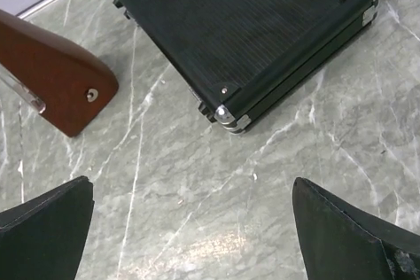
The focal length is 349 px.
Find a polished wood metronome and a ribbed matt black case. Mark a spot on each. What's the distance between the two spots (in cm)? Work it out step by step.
Polished wood metronome: pixel (38, 64), depth ~ 40.6 cm
Ribbed matt black case: pixel (242, 11), depth ~ 38.2 cm
Gap in the image plane ~ 24.2 cm
Depth gap = 40.6 - 38.2 = 2.4 cm
Straight-line distance = sqrt(gap in the image plane**2 + depth gap**2) = sqrt(24.2**2 + 2.4**2) = 24.3 cm
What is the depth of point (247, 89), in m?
0.351
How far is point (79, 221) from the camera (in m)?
0.136
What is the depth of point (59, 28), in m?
0.598
